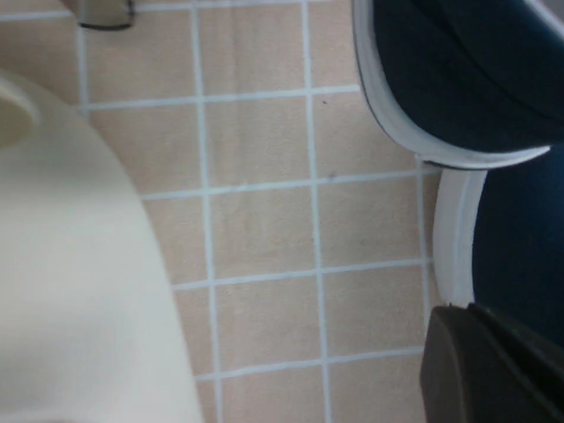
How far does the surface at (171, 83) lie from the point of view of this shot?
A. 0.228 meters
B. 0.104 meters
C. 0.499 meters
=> A. 0.228 meters
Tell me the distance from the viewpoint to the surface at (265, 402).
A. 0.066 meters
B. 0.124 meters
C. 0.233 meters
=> C. 0.233 meters
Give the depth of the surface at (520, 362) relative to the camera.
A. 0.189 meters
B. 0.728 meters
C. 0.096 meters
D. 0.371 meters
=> C. 0.096 meters
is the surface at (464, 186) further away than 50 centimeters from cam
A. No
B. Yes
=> A. No
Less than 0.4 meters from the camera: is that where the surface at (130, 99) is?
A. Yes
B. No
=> A. Yes
